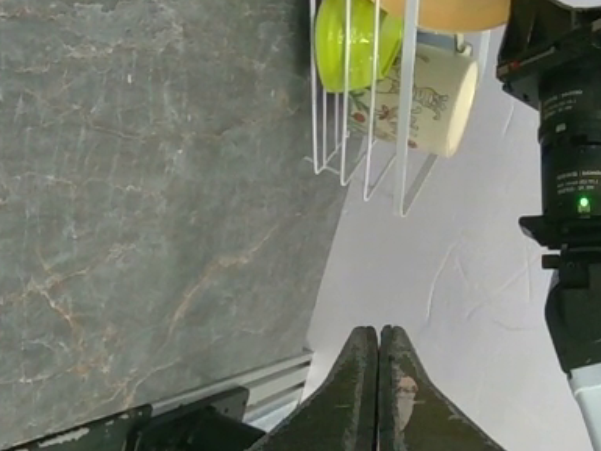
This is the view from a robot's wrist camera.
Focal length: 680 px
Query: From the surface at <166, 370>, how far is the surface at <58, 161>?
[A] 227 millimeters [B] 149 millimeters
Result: A
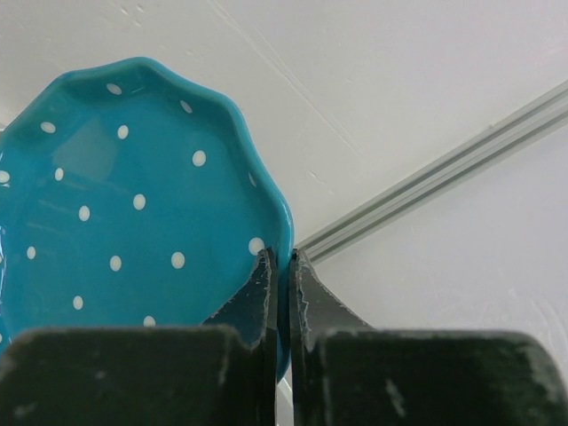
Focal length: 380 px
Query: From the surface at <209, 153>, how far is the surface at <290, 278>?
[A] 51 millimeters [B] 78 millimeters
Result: B
